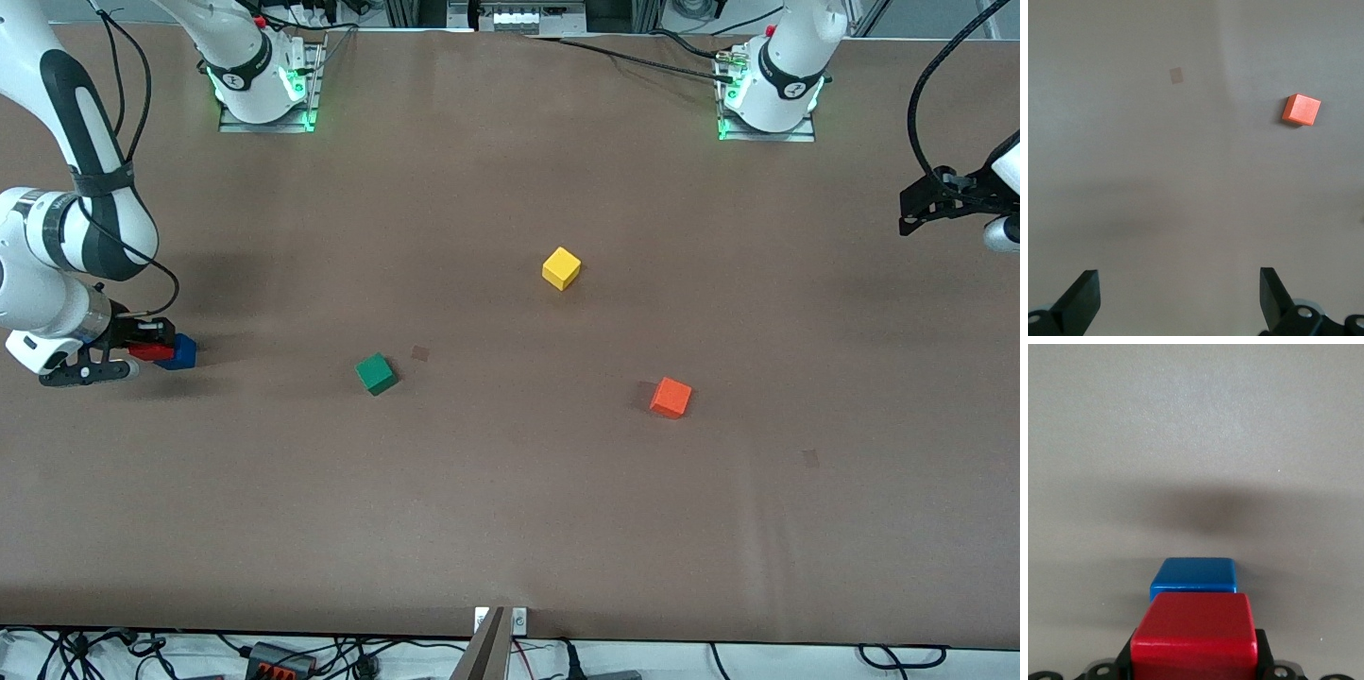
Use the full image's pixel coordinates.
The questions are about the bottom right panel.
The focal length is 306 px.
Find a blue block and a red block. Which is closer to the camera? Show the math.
Blue block: at (1194, 578), depth ≈ 18.3 cm
Red block: at (1194, 652), depth ≈ 12.4 cm
Depths: 12.4 < 18.3
Closer: red block
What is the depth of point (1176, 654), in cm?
12.4
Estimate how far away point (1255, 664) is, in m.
0.122
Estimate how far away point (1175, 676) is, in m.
0.126
